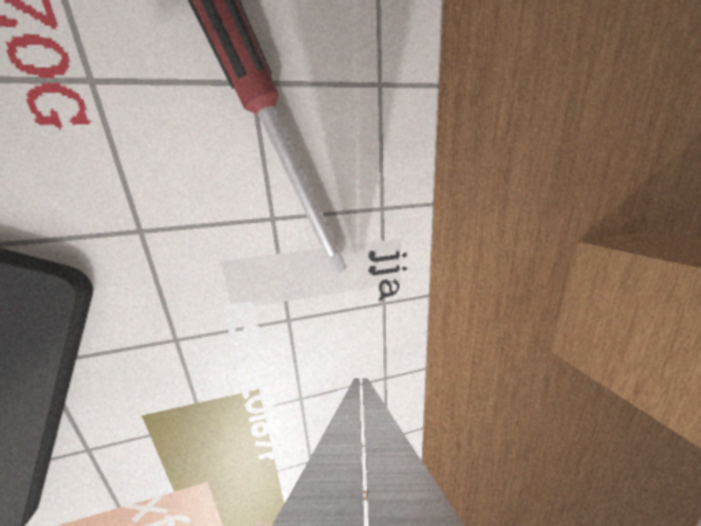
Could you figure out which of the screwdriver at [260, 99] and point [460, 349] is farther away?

point [460, 349]

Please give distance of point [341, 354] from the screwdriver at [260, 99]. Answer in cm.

12.8

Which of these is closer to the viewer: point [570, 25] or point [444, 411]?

point [570, 25]

